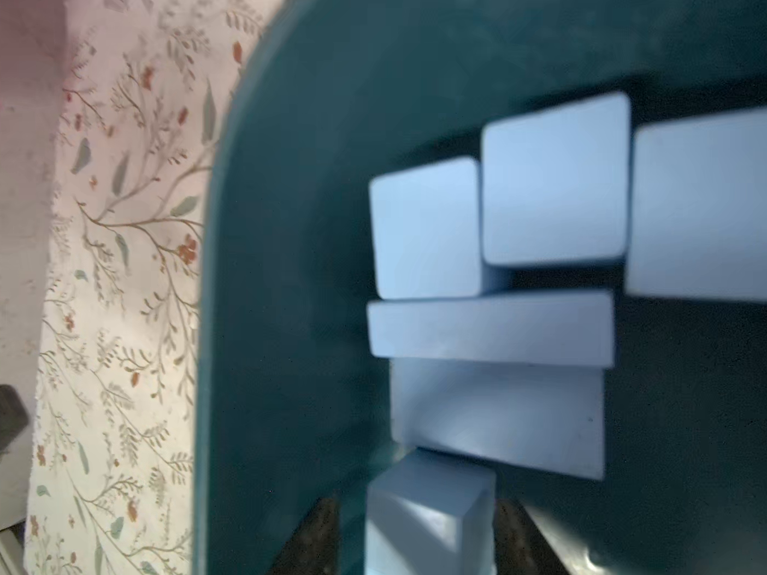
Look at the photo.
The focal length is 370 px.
Figure out the three-component gripper-frame offset to the blue block near column 553, row 153. Use centimetres. -> right 2.8 centimeters, up 8.1 centimeters, forward 1.9 centimeters
